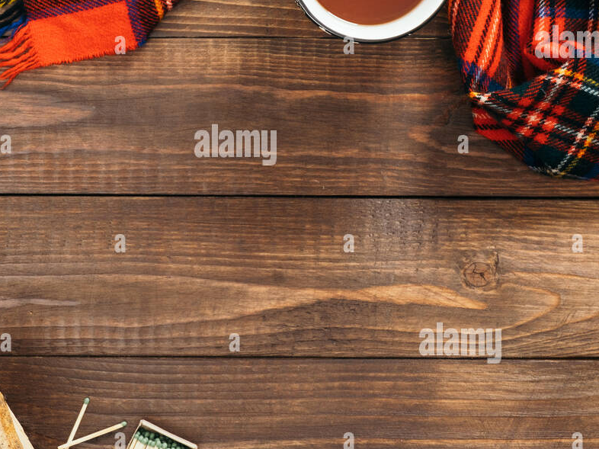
From one end to the other, the matchstick located at (94, 435) is roughly 45 millimeters.
